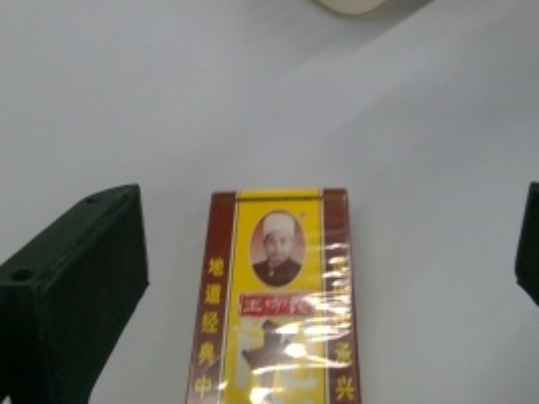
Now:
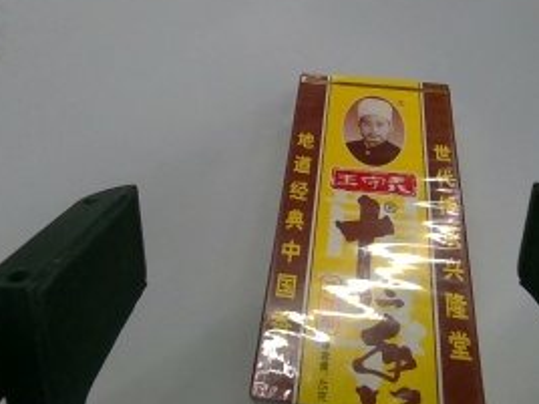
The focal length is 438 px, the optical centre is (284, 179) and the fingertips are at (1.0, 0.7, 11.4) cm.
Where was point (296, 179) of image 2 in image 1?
[207, 310]
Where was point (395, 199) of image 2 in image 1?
[295, 320]
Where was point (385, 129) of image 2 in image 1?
[287, 246]
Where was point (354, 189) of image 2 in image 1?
[259, 315]
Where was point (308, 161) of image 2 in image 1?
[218, 289]
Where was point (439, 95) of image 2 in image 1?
[338, 201]
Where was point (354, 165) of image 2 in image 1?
[259, 289]
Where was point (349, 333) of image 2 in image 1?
out of view
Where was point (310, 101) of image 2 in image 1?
[220, 223]
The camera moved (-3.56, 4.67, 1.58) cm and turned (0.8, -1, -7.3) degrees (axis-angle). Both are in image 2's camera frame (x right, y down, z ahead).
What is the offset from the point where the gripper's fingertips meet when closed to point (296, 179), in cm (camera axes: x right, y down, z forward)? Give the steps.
Same point in image 1: (207, 310)
Lens distortion: small
Without the rotation = (207, 310) rotated by (-0.8, 1, 7.3) degrees = (198, 306)
Shift in y = 306 - 179 = 127 px
Pixels from centre = 306 - 179 = 127 px
Depth = (focal length * move down - pixels from centre * move ahead) / shift = (438 * 4.67 - 127 * 1.58) / 127 = (2045.46 - 200.66) / 127 = 1844.8 / 127 = 14.5 cm
Right of the camera = (x - centre x) * depth / focal length = (296 - 284) * 14.5 / 438 = 0.4 cm
Down from the camera = (y - centre y) * depth / focal length = (179 - 179) * 14.5 / 438 = 0.0 cm
Offset = (right, down, depth) - fingertips = (0.4, 0.0, 14.5) - (1.0, 0.7, 11.4) = (-0.6, -0.7, 3.1) cm
Would closing now pinch that exact spot? no
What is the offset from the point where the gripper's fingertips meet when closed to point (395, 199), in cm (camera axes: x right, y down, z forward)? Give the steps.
Same point in image 1: (295, 320)
Lens distortion: small
Without the rotation = (295, 320) rotated by (-0.8, 1, 7.3) degrees = (284, 328)
Shift in y = 328 - 199 = 129 px
Pixels from centre = 328 - 179 = 149 px
Depth = (focal length * move down - pixels from centre * move ahead) / shift = (438 * 4.67 - 149 * 1.58) / 129 = (2045.46 - 235.42) / 129 = 1810.04 / 129 = 14.0 cm
Right of the camera = (x - centre x) * depth / focal length = (395 - 284) * 14.0 / 438 = 3.5 cm
Down from the camera = (y - centre y) * depth / focal length = (199 - 179) * 14.0 / 438 = 0.6 cm
Offset = (right, down, depth) - fingertips = (3.5, 0.6, 14.0) - (1.0, 0.7, 11.4) = (2.5, -0.1, 2.6) cm
Would closing now pinch that exact spot? no
